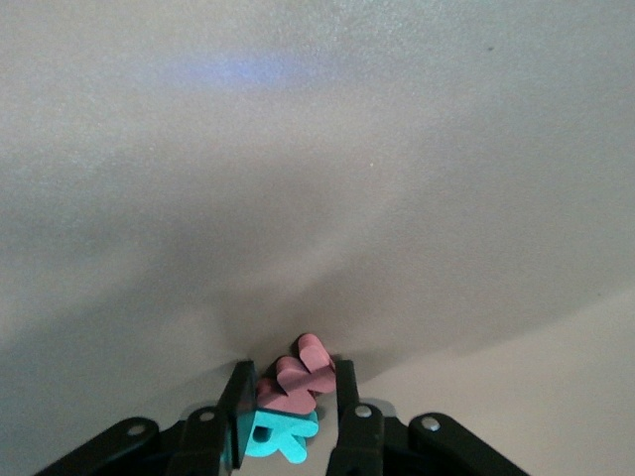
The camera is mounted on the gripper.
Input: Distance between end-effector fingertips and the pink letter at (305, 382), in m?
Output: About 0.016 m.
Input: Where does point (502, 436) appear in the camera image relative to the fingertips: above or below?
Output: In the camera image, point (502, 436) is below the fingertips.
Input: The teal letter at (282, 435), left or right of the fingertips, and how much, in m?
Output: That's 0.005 m left.
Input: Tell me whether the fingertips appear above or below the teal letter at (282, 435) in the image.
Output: The fingertips appear above the teal letter at (282, 435) in the image.
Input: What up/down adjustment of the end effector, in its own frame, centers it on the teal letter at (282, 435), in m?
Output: I'd say 0.021 m down.
